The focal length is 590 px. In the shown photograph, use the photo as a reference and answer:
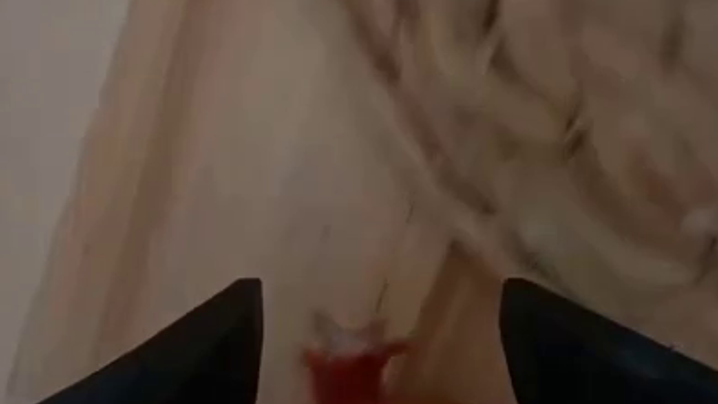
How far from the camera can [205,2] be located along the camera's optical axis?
0.460 ft

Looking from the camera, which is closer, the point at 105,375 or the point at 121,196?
the point at 105,375

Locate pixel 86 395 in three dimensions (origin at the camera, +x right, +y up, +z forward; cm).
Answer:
(-2.9, -2.1, 6.2)

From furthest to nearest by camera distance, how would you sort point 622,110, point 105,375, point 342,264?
point 342,264
point 622,110
point 105,375

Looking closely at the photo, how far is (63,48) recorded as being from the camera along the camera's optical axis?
0.146m

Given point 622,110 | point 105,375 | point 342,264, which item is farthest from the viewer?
point 342,264

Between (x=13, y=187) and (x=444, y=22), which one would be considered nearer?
(x=444, y=22)

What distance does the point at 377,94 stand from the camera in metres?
0.133

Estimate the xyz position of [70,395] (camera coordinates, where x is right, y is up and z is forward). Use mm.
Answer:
(-31, -21, 62)

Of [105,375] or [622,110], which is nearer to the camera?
[105,375]

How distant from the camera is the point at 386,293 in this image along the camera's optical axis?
14.3 centimetres

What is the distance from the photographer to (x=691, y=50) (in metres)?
0.120

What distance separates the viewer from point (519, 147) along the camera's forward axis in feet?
0.413

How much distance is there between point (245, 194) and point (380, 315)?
44 mm

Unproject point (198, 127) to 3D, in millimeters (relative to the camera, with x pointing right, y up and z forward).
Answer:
(-40, 18, 144)

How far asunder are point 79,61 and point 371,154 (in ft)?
0.253

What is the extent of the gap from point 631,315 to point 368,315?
2.30 inches

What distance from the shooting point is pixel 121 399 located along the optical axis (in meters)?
0.061

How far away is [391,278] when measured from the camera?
0.467 feet

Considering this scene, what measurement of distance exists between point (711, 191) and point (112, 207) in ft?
0.451

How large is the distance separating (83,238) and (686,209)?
14.2 centimetres

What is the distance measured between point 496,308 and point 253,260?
0.060 metres

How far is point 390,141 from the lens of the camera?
136mm
